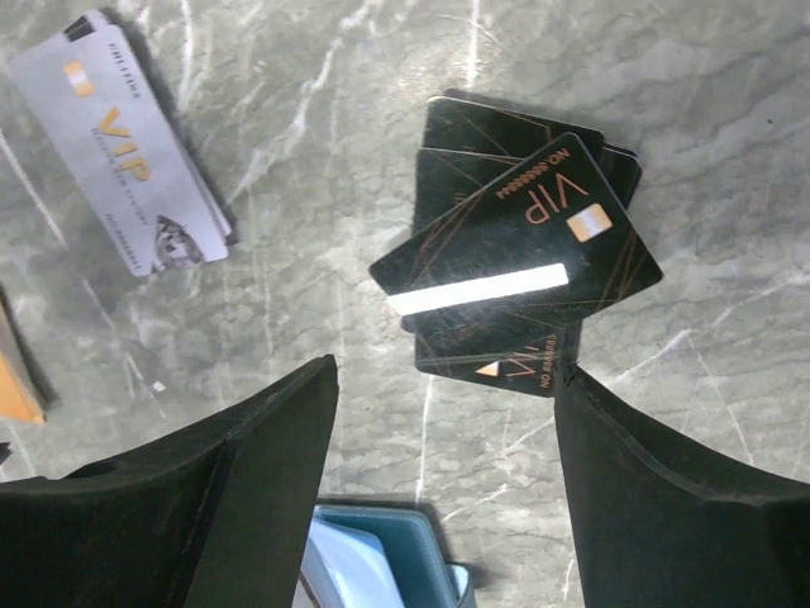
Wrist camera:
As the camera sees it, on which side, left or right, is the white VIP card at 79,76 free to be touched without a sideways swipe also catching the dark credit card at 533,256?
=> left
If the camera photo were rotated 360 degrees, which side of the white VIP card at 79,76 would the dark credit card at 533,256 appear on: right or left?
=> right
In a coordinate system for this image where y increases upward, would the dark credit card at 533,256 get a lower y value than the white VIP card at 79,76?
=> yes
Treating the image as a 2D array with row 0 at the bottom, is the white VIP card at 79,76 in a higher-numbered row than the dark credit card at 533,256?
=> yes
